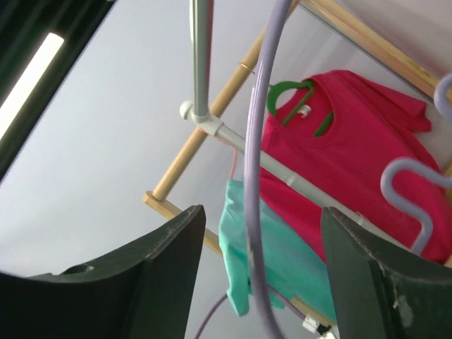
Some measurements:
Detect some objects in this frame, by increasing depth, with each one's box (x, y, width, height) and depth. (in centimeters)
1. white metal pipe: [190, 0, 24, 121], 38.8 cm
2. white metal pipe: [180, 101, 228, 149], 43.8 cm
3. teal cloth: [219, 180, 117, 140], 47.6 cm
4. green hanger: [267, 79, 66, 58], 60.9 cm

